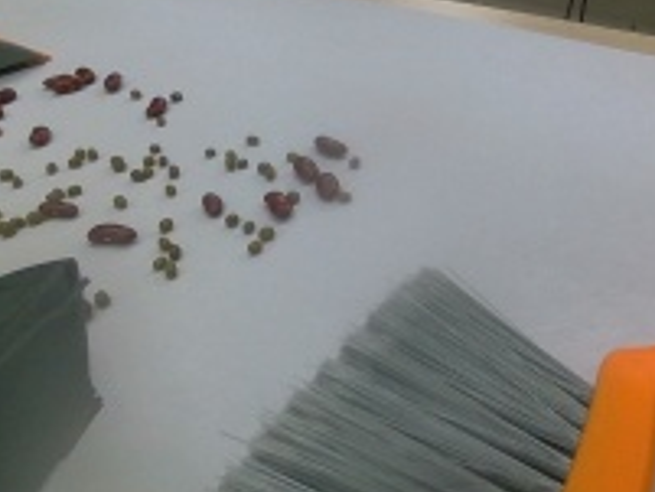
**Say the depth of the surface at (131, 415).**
18.0 cm.

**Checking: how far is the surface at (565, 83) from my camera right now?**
35.7 cm.

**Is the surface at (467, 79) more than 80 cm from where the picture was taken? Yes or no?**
No.

